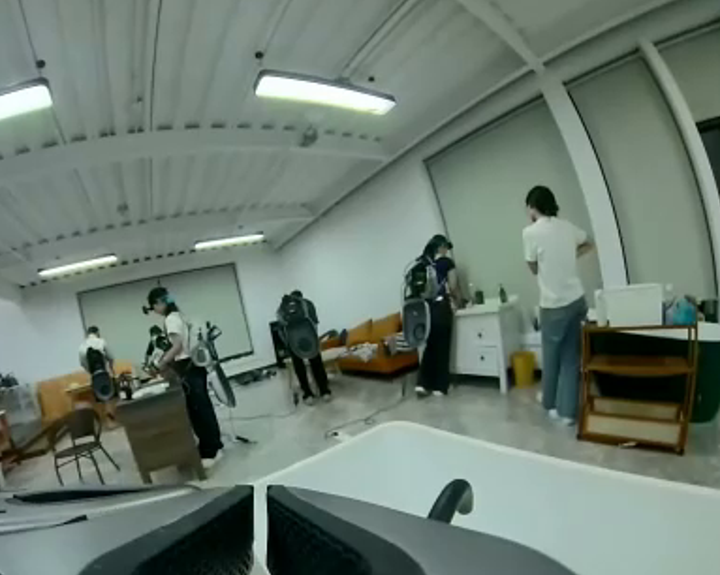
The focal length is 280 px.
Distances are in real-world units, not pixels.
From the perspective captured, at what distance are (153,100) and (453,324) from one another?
3.152 m

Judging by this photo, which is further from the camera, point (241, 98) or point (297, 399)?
point (297, 399)

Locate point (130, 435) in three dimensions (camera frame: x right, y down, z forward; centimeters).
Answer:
(-142.3, 92.4, 124.9)

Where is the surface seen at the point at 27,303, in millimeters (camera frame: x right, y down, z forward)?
(-5463, -48, 2708)

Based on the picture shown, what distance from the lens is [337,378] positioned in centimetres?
390.7

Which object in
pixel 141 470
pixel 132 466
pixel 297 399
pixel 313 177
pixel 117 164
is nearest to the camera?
pixel 141 470

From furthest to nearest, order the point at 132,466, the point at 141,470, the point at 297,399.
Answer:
the point at 297,399
the point at 132,466
the point at 141,470

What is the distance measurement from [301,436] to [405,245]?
264.1cm

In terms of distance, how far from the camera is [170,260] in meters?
4.279

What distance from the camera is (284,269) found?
5222 mm

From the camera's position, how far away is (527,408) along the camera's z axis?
6.918ft

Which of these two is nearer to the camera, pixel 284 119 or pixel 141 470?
pixel 141 470

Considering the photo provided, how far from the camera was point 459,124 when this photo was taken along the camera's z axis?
10.058 feet

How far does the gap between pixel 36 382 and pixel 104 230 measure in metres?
3.120

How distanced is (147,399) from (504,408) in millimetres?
2675

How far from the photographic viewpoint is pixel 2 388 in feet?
6.448

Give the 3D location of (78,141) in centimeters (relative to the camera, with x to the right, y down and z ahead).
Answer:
(-200.6, -129.1, 144.0)

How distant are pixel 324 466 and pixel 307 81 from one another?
214.0cm

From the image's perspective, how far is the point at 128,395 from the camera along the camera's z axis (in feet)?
4.514

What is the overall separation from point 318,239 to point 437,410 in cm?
344.1

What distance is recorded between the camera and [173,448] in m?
1.417

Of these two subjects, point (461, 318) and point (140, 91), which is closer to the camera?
point (140, 91)

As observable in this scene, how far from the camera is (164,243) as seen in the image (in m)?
3.942
